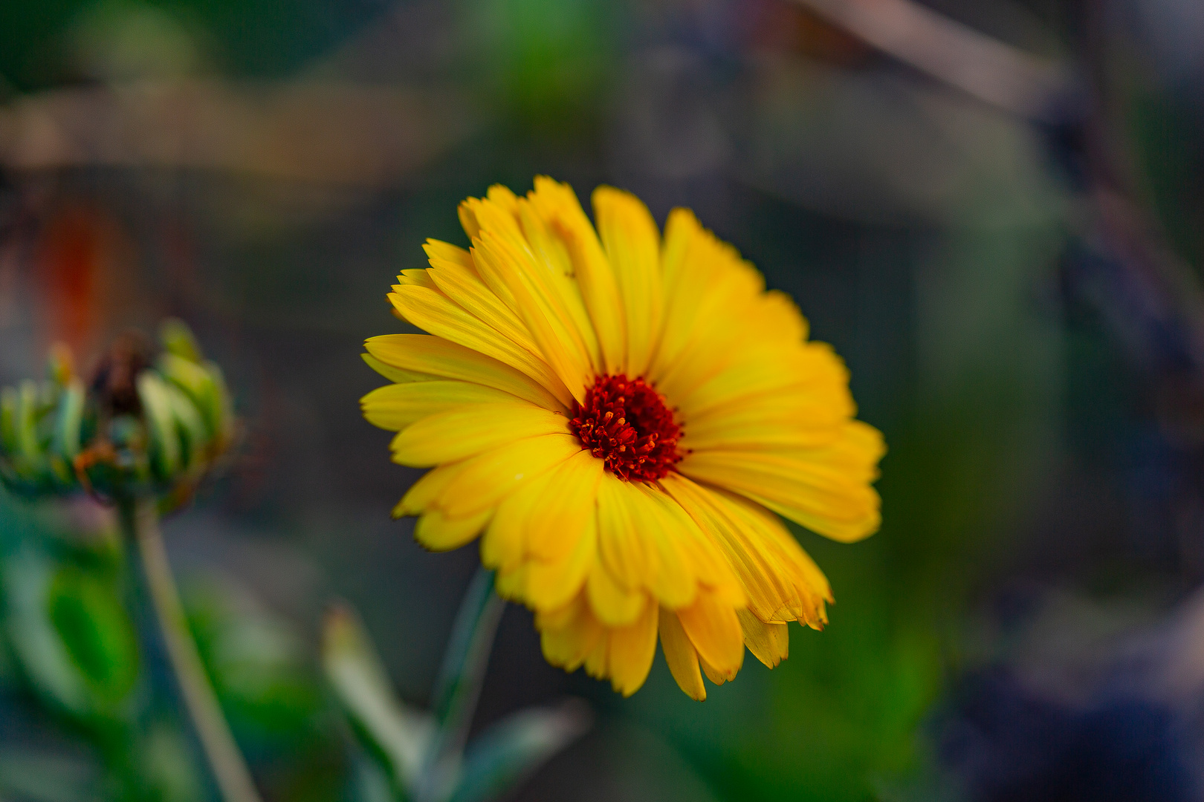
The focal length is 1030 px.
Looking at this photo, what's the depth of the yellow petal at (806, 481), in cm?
11.8 centimeters.
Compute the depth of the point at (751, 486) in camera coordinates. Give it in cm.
11.7 centimeters.
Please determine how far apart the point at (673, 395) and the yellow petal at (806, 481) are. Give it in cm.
Close to 2.0 centimeters.
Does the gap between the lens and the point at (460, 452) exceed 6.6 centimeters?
Yes.
